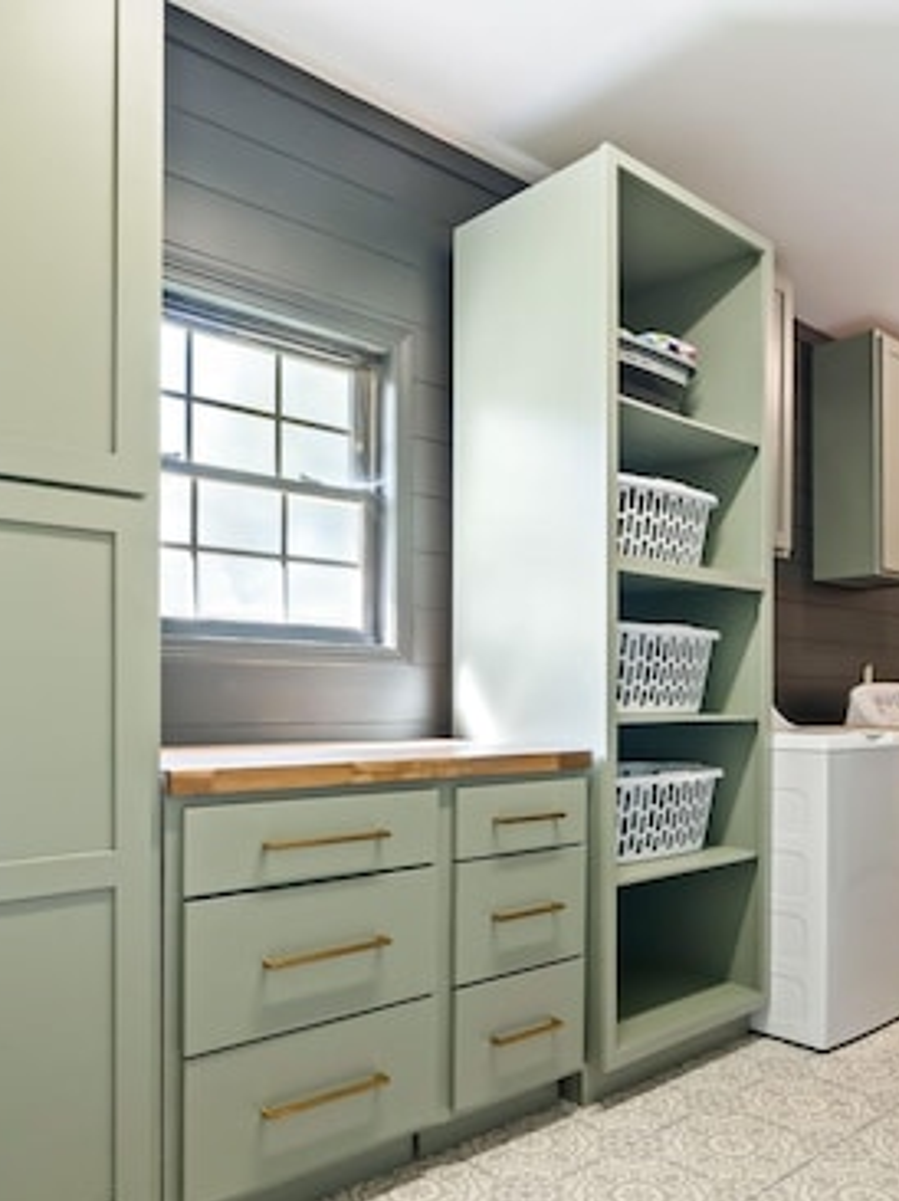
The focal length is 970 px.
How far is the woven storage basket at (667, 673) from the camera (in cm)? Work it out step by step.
Opposite edges: (616, 666), (712, 666)
Actual size ≈ 25.1 cm
Apparent size = 712 − 616 = 96 px
Distance = focal length × actual size / apparent size = 970 × 25.1 / 96 = 253.6 cm
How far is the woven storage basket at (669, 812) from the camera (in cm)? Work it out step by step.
Opposite edges: (614, 806), (714, 806)
Actual size ≈ 26.3 cm
Apparent size = 714 − 614 = 100 px
Distance = focal length × actual size / apparent size = 970 × 26.3 / 100 = 255.1 cm
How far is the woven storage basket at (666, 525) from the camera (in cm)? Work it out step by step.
Opposite edges: (616, 505), (718, 505)
Actual size ≈ 26.3 cm
Apparent size = 718 − 616 = 102 px
Distance = focal length × actual size / apparent size = 970 × 26.3 / 102 = 250.1 cm
